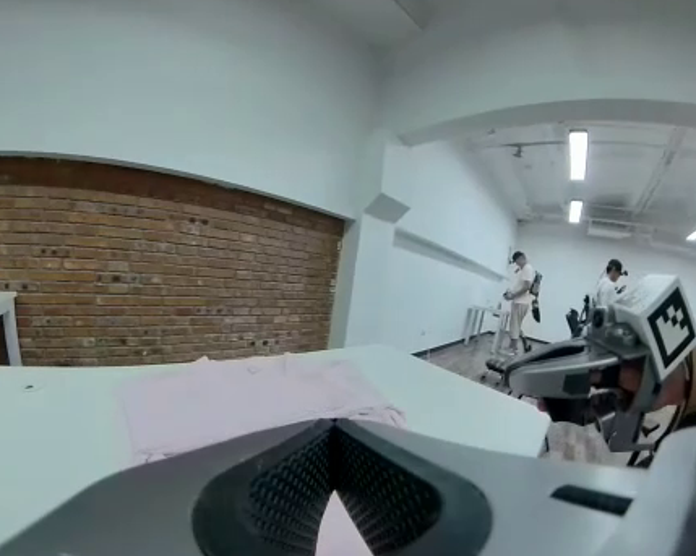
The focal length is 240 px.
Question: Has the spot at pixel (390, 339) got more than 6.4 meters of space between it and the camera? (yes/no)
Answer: No

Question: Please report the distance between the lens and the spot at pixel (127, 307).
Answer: Roughly 1.00 meters

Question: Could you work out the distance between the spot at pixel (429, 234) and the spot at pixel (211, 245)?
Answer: Roughly 2.25 meters

